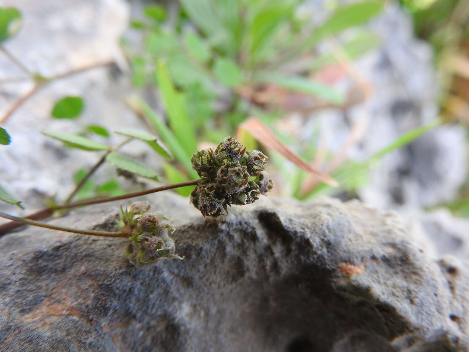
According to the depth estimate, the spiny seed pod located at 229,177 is 0.04 metres from the camera.
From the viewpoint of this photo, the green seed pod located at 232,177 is 0.04 metres away.
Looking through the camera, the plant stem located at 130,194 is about 0.04 metres away.
